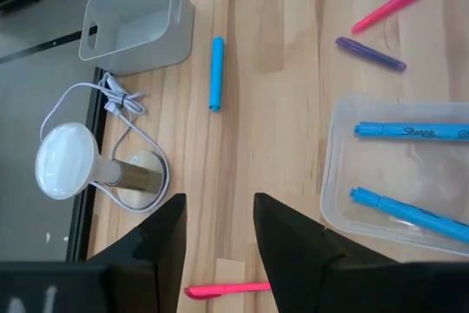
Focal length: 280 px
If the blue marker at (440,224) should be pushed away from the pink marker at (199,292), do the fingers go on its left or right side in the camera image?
left
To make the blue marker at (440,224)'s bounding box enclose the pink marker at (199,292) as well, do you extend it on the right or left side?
left
